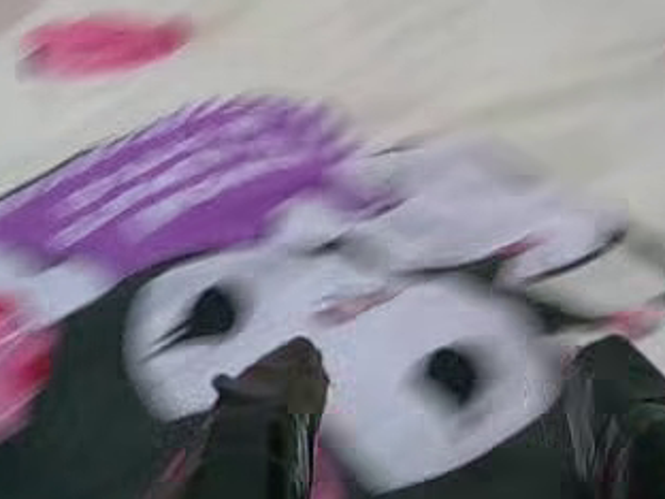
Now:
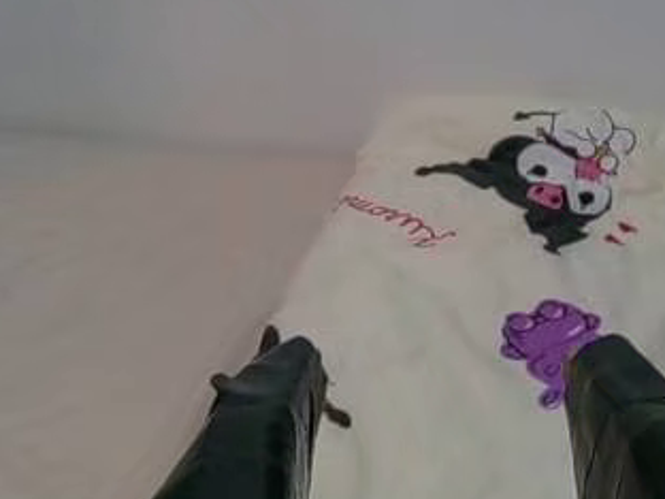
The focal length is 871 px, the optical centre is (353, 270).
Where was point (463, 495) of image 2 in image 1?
[370, 0]
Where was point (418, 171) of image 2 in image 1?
out of view
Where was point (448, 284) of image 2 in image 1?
out of view
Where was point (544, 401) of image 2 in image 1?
out of view
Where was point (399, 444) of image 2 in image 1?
out of view
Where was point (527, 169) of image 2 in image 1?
out of view
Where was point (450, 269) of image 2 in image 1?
out of view
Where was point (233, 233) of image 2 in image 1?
out of view
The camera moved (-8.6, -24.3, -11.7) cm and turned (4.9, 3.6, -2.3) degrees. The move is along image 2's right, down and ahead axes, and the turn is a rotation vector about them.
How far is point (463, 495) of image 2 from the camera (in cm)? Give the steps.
Same point in image 1: (370, 0)
Lens distortion: small
Without the rotation = (370, 0) rotated by (-4.9, -3.6, 2.3) degrees = (325, 79)
Parallax in y = 79 - 495 = -416 px
Pixels from centre = 79 - 270 = -191 px
Depth = (focal length * move down - pixels from centre * move ahead) / parallax = (871 * (-24.3) - (-191) * (-11.7)) / (-416) = (-21165.3 - 2234.7) / (-416) = -23400 / (-416) = 56.2 cm
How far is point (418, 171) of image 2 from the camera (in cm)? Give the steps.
Same point in image 1: out of view, so can't triangulate
Depth by eye ~ 95.0 cm
